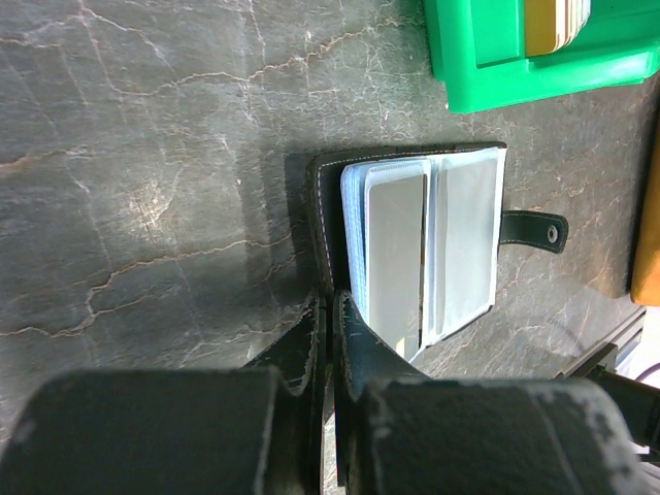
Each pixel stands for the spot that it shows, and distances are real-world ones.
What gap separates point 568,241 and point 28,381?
37.5 centimetres

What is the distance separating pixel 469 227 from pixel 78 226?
0.559 ft

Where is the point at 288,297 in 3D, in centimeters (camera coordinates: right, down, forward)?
(-1.8, 1.8, 15.0)

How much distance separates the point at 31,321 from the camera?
97 mm

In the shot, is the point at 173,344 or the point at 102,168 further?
the point at 173,344

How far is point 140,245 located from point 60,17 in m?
0.056

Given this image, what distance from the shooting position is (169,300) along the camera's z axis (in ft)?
0.392

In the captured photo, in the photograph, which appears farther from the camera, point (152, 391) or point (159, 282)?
point (159, 282)

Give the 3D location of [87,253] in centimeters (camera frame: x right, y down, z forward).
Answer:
(-6.4, 0.1, 10.3)

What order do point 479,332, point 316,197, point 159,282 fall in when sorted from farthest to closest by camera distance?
point 479,332 → point 316,197 → point 159,282

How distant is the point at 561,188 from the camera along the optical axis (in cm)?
31.4

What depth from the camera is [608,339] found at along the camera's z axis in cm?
52.0

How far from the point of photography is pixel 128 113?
10.3 cm

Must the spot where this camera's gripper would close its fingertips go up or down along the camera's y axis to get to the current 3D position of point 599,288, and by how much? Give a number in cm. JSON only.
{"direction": "down", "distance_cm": 2.4}

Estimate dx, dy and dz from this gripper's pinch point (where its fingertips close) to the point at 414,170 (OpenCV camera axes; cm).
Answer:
(3.4, -5.1, 1.6)

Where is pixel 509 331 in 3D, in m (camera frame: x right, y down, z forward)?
(0.127, 0.061, 0.294)

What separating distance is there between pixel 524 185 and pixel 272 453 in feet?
0.894

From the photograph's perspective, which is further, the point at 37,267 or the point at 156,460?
the point at 37,267

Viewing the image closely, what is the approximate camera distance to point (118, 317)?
11.0 centimetres

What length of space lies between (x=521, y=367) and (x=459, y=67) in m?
0.258

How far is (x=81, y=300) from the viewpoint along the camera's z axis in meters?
0.104

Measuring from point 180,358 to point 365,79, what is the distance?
120 mm

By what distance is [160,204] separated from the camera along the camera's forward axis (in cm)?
11.3

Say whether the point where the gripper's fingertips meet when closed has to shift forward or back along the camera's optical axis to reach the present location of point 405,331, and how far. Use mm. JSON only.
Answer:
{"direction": "forward", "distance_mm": 32}

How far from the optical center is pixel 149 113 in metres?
0.107

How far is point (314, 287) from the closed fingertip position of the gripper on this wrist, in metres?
0.011

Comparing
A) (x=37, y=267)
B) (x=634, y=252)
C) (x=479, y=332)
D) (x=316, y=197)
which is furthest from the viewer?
(x=634, y=252)
